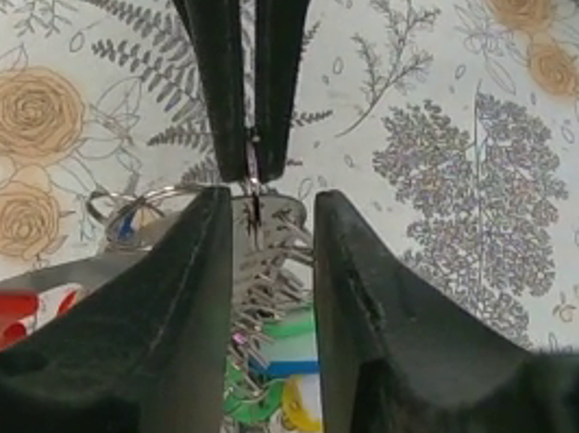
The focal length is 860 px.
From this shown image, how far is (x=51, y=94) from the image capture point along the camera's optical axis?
0.314 metres

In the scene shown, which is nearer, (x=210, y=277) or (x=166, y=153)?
(x=210, y=277)

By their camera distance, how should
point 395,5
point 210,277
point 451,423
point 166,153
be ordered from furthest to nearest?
point 395,5 → point 166,153 → point 210,277 → point 451,423

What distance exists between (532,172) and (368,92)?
80 mm

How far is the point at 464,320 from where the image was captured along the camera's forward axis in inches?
3.67

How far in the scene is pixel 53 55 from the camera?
319 mm

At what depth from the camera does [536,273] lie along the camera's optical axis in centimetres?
35.5

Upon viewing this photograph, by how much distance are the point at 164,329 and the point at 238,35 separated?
0.069 m

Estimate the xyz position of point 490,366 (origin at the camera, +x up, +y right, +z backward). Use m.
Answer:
(-0.013, 0.017, -0.076)

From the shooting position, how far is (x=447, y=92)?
0.372 meters

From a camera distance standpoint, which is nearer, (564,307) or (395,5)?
(564,307)

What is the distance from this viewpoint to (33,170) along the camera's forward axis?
0.303 metres

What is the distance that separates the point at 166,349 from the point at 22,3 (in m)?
0.273

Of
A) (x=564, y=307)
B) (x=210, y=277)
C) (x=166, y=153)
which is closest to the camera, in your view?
(x=210, y=277)

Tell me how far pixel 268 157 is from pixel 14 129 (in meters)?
0.176

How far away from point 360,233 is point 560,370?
0.285 ft

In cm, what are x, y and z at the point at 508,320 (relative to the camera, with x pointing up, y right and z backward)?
(-4.0, 8.6, -34.4)

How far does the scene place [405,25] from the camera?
37.8cm

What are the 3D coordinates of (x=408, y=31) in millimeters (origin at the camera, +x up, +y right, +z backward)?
(83, 53, -377)

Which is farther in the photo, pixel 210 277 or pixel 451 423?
pixel 210 277

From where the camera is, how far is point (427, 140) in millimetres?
360

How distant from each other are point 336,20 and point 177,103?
0.085 meters

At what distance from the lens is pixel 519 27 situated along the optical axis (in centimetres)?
39.8
